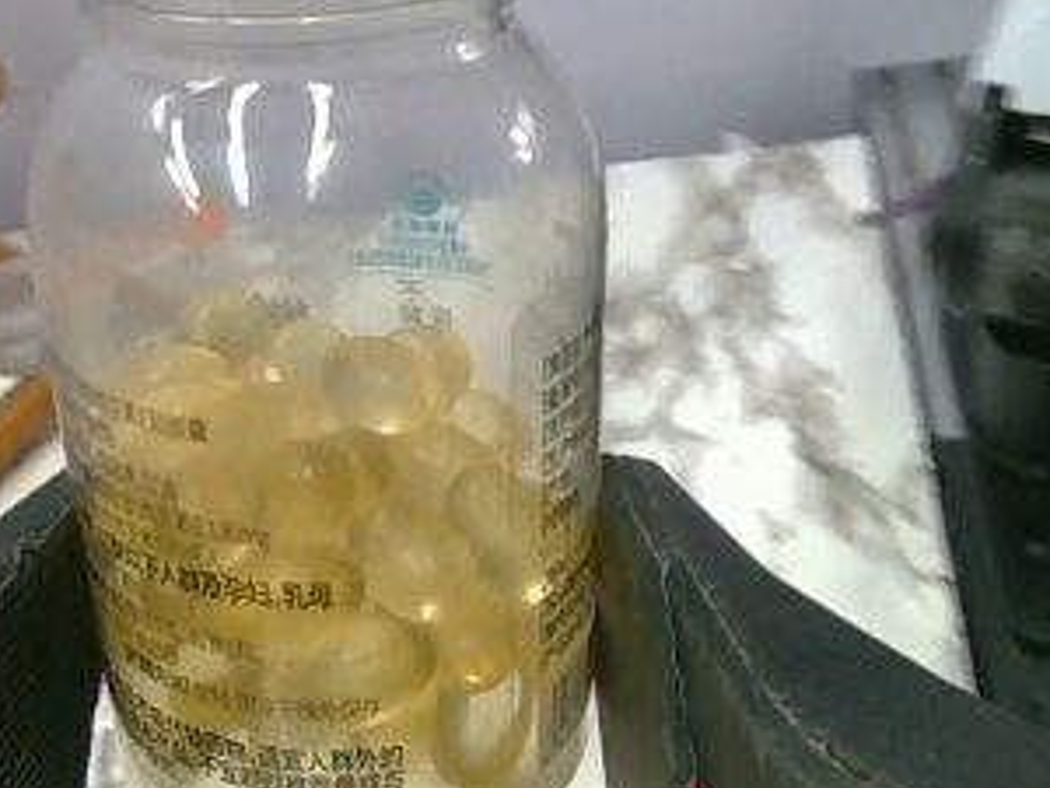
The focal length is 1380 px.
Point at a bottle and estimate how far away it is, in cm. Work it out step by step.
Location: (320, 183)
Opposite edges: (37, 278), (602, 230)
Apparent span = √((602 - 37)² + (278 - 230)²) = 567 px
Actual span ≈ 4.7 cm
Depth = focal length × actual span / apparent span = 1380 × 4.7 / 567 = 11.4 cm
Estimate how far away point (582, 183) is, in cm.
11.7
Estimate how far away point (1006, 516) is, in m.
0.50
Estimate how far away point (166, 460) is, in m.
0.11
